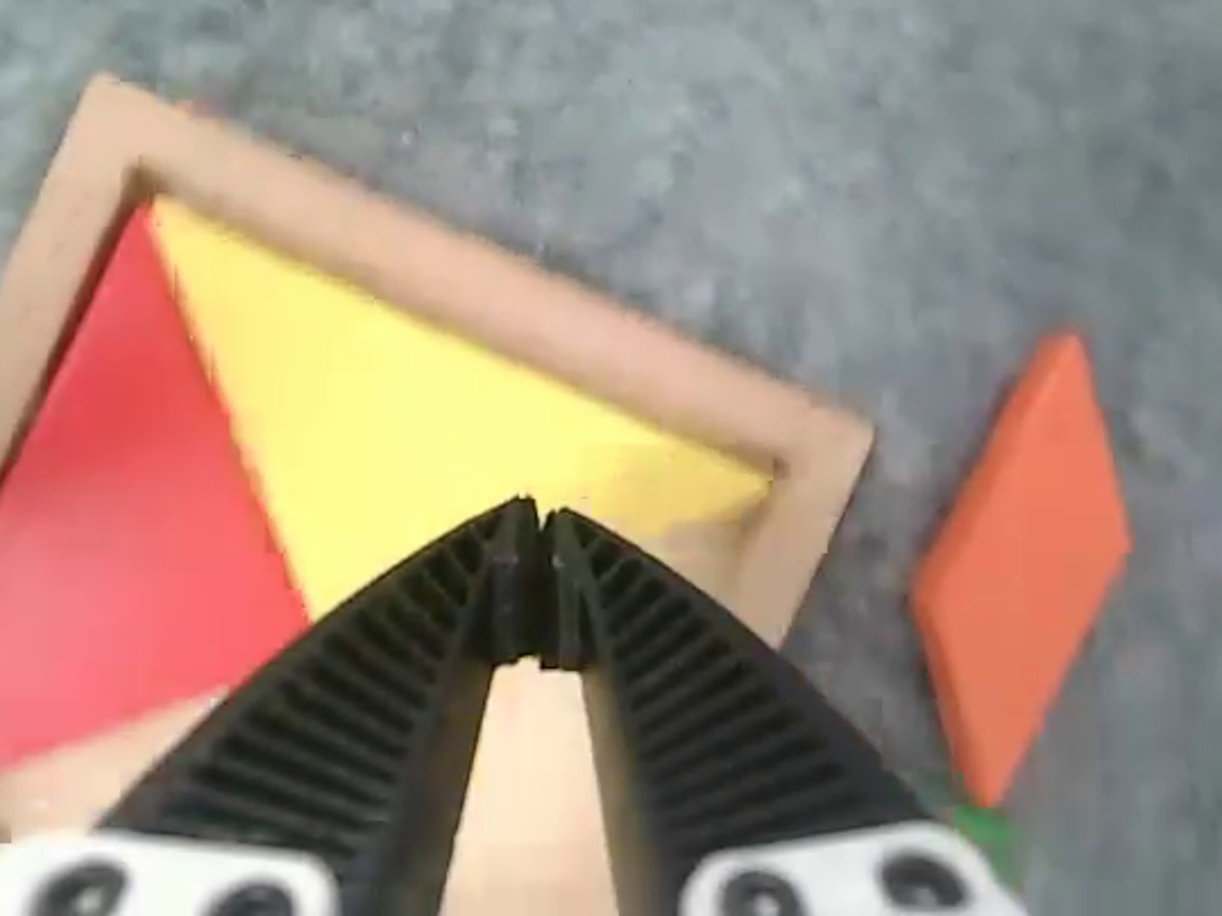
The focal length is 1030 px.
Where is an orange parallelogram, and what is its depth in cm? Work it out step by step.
Position in the image: (1021, 563)
Endpoints: (939, 525), (1099, 605)
Size in the image = √((1099 - 939)² + (605 - 525)²) = 179 px
True size ≈ 2.6 cm
Depth = focal length × true size / size in the image = 1030 × 2.6 / 179 = 15.0 cm
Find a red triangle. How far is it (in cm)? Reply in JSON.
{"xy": [94, 511], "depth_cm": 15.1}
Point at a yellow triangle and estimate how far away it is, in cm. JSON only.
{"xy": [434, 443], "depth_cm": 15.3}
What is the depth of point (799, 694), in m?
0.09
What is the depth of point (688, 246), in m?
0.16
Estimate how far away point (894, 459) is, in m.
0.17
